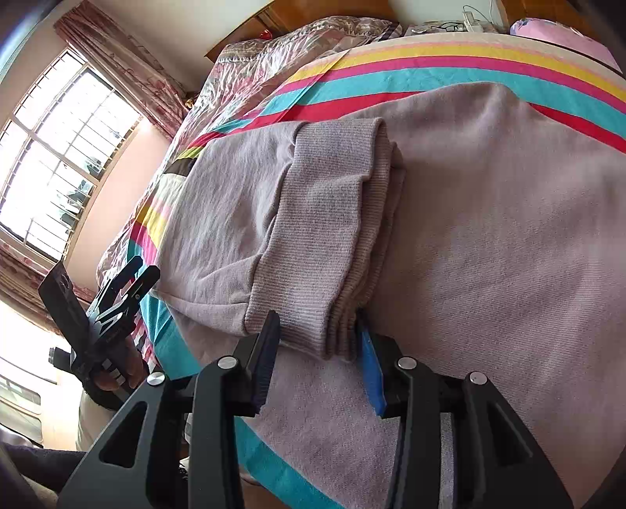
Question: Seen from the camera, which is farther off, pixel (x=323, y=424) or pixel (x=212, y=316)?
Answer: Pixel (x=212, y=316) is further.

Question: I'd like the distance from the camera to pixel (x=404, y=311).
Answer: Around 0.105m.

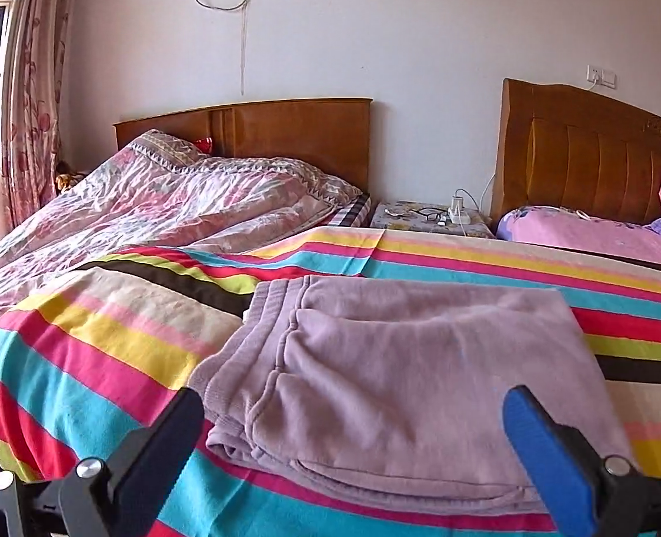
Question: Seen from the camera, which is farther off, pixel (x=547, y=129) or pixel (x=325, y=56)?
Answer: Pixel (x=325, y=56) is further.

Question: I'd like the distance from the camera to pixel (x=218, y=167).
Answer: Around 1.550m.

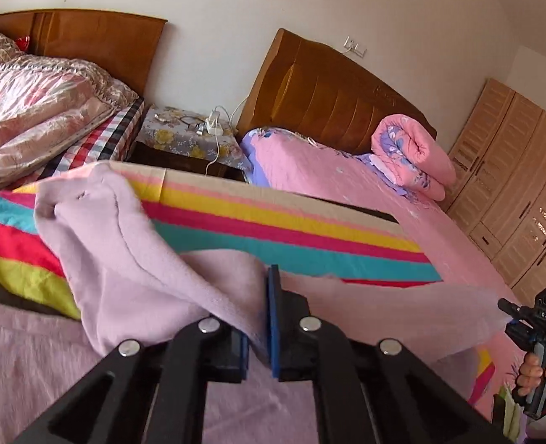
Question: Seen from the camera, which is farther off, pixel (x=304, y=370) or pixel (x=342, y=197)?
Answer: Pixel (x=342, y=197) is further.

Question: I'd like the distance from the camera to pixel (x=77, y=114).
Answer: Around 0.710m.

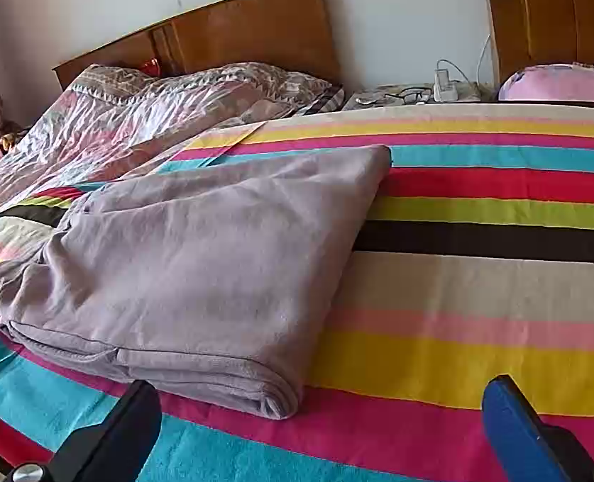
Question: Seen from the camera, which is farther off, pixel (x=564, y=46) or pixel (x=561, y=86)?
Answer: Pixel (x=564, y=46) is further.

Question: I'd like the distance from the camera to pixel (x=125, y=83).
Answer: Around 1.734m.

